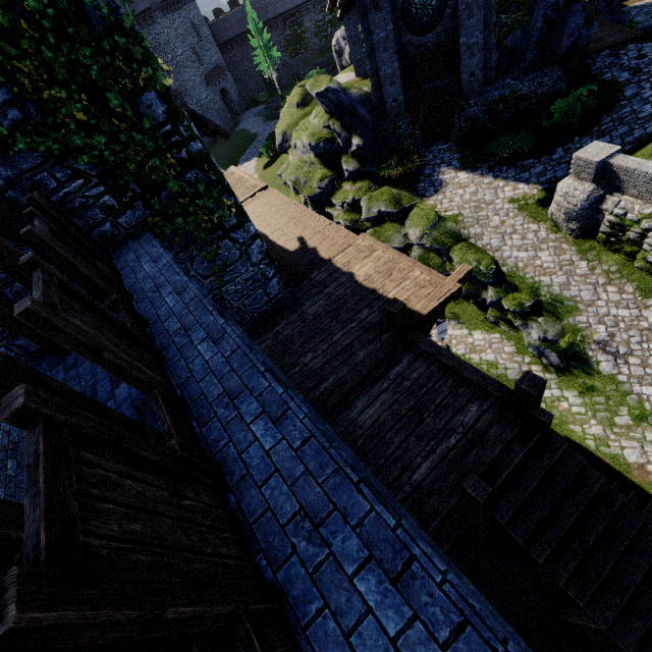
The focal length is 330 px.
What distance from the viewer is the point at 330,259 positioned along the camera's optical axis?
35.2ft

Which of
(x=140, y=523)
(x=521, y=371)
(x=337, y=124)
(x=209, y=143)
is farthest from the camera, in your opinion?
(x=209, y=143)

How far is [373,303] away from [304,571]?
721 centimetres

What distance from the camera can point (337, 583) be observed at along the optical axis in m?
2.10

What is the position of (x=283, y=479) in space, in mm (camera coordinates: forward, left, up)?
(2641, 342, -1242)

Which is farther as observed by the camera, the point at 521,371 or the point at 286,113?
the point at 286,113

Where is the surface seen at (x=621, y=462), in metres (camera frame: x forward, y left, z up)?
(9.71, -8.82, -4.05)

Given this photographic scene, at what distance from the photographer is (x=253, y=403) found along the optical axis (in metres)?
3.21

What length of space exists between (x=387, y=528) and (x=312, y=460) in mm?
747

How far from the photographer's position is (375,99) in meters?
17.8

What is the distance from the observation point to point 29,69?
16.6 feet

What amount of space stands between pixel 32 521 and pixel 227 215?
7.65 meters

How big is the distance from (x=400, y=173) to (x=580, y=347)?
1259 centimetres

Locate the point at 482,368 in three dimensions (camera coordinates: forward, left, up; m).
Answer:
(12.86, -6.17, -1.67)

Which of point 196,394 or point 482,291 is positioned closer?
point 196,394

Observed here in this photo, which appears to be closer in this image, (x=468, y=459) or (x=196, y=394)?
(x=196, y=394)

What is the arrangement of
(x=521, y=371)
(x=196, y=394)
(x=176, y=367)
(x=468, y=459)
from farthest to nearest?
(x=521, y=371)
(x=468, y=459)
(x=176, y=367)
(x=196, y=394)

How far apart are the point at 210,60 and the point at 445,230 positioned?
163 feet

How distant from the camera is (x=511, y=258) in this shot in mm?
13750

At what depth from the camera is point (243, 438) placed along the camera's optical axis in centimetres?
301

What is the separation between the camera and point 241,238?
843cm

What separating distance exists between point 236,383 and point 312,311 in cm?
620

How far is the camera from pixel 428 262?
1566 cm
